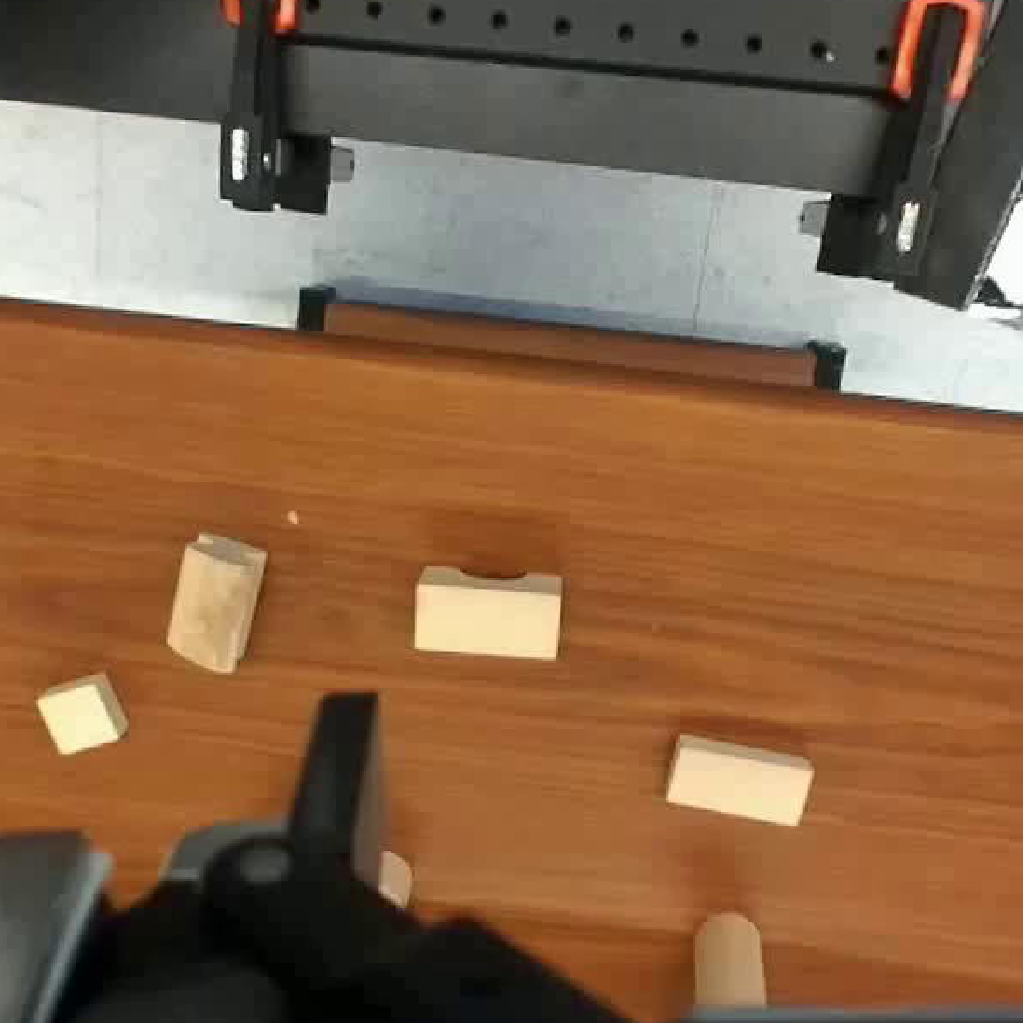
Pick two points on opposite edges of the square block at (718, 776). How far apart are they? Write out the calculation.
True span: about 6.2 cm
Opposite edges: (671, 767), (807, 794)
Apparent span = sqrt((807 - 671)^2 + (794 - 767)^2) = 139 px
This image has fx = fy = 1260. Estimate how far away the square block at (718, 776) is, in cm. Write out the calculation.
Distance = focal length * true span / apparent span = 1260 * 6.2 / 139 = 56.2 cm
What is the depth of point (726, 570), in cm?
55.1
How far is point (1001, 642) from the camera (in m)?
0.551
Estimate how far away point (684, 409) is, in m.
0.527
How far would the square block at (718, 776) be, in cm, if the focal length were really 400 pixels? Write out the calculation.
Distance = focal length * true span / apparent span = 400 * 6.2 / 139 = 17.8 cm
